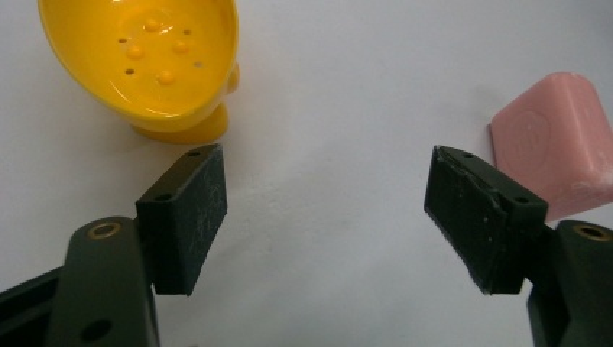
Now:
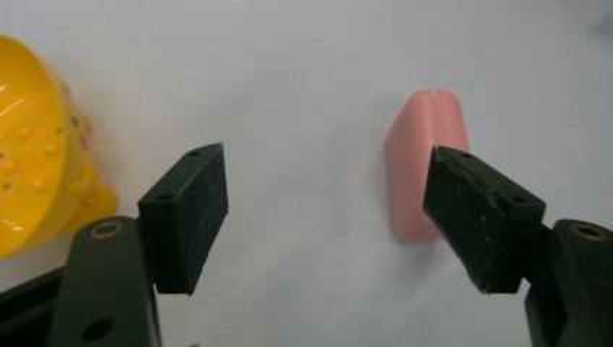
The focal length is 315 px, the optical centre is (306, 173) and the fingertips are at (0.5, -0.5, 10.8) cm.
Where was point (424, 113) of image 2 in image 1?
[564, 92]
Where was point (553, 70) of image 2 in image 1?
out of view
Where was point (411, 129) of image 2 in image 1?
[549, 105]
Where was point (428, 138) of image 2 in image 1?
[573, 116]
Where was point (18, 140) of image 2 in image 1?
[144, 31]
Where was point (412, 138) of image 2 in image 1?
[552, 114]
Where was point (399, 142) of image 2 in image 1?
[526, 119]
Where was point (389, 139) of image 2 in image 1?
[498, 122]
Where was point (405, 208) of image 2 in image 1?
[533, 181]
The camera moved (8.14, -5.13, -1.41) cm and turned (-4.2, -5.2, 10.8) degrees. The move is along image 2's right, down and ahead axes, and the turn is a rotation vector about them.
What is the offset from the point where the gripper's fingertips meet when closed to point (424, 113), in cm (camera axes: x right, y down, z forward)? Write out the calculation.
In image 1: (564, 92)
Lens distortion: small
Corrected for the turn = (564, 92) rotated by (4.2, 5.2, -10.8) degrees = (599, 3)
Shift in x = 599 − 424 = 175 px
Pixels from centre = 599 − 306 = 293 px
Depth = (focal length × move right − pixels from centre × move ahead) ÷ shift = (315 × 8.14 − 293 × (-1.41)) ÷ 175 = (2564.1 − (-413.13)) ÷ 175 = 2977.23 ÷ 175 = 17.0 cm
Right of the camera = (x − centre x) × depth ÷ focal length = (424 − 306) × 17.0 ÷ 315 = 6.4 cm
Down from the camera = (y − centre y) × depth ÷ focal length = (113 − 173) × 17.0 ÷ 315 = -3.2 cm
From the fingertips = (right, down, depth) − fingertips = (6.4, -3.2, 17.0) − (0.5, -0.5, 10.8) = (5.9, -2.7, 6.2) cm
Between the fingers? no
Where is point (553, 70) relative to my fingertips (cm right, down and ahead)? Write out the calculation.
In image 1: out of view, so can't triangulate
Estimated depth ≈ 25.5 cm
Right of the camera ≈ 20.2 cm
Down from the camera ≈ -8.5 cm
From the fingertips = (right, down, depth) − fingertips = (20.2, -8.5, 25.5) − (0.5, -0.5, 10.8) = (19.7, -8.0, 14.7) cm
Between the fingers? no
